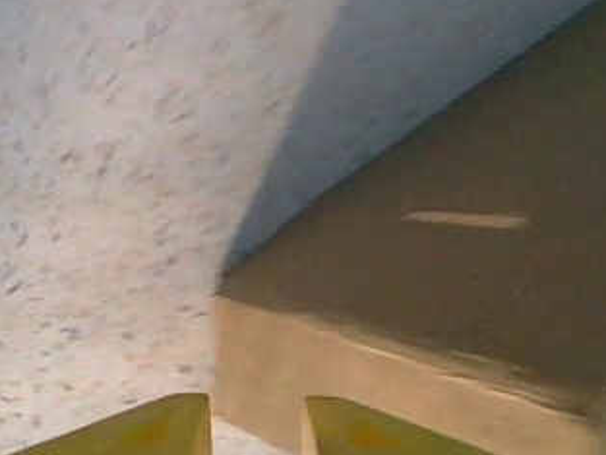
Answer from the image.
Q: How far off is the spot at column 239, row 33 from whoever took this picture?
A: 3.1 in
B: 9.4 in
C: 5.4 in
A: B
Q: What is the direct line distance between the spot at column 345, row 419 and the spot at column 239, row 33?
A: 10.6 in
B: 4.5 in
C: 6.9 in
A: C
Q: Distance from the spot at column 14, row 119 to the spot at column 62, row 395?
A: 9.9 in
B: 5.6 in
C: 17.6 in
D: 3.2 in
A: D
